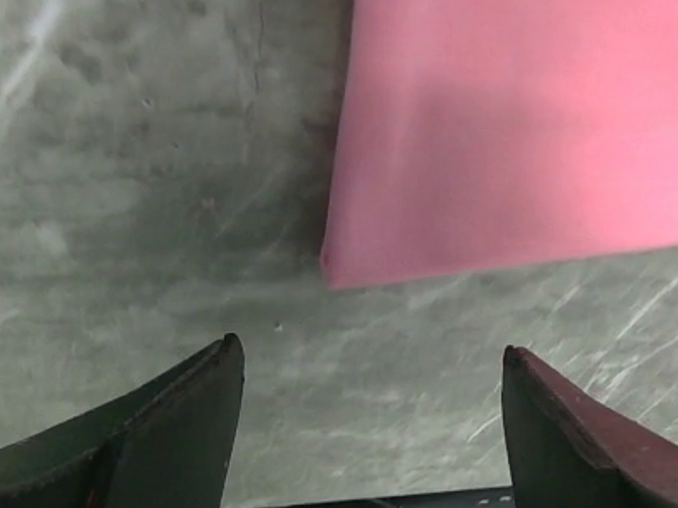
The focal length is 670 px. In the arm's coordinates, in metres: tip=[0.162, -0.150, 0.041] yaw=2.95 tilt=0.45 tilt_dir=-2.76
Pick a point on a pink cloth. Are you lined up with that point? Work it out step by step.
Pink cloth: pixel (609, 60)
Spot straight below the gripper: (336, 290)
Gap right in the picture: about 0.070 m
Gap up in the picture: about 0.050 m
Picture right, in the arm's axes = (cos(yaw), sin(yaw)) = (cos(2.95), sin(2.95)) = (-0.982, 0.190)
Picture up, in the arm's axes = (-sin(yaw), cos(yaw)) = (-0.190, -0.982)
Move = gap right * picture right + gap up * picture up = 0.070 * (-0.982, 0.190) + 0.050 * (-0.190, -0.982) = (-0.078, -0.036) m
Target = tip + move = (0.162, -0.150) + (-0.078, -0.036) = (0.084, -0.186) m
Length of the move = sqrt((-0.078)^2 + (-0.036)^2) = 0.086 m
Lined up (within 0.02 m)? 0.086 >= 0.02, so no
